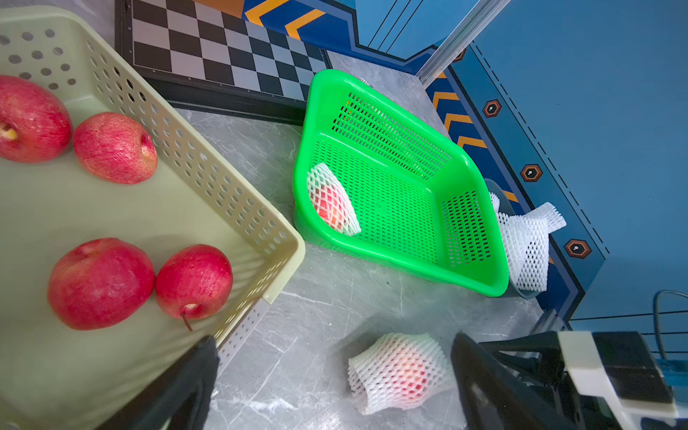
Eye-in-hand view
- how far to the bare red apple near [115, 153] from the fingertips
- approximately 24.7cm
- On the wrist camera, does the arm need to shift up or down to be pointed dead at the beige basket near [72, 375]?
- down
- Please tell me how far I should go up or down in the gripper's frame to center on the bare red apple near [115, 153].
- 3.5cm up
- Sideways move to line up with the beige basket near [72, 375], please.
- 20.2cm left
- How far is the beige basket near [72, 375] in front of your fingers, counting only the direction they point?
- approximately 4.9cm
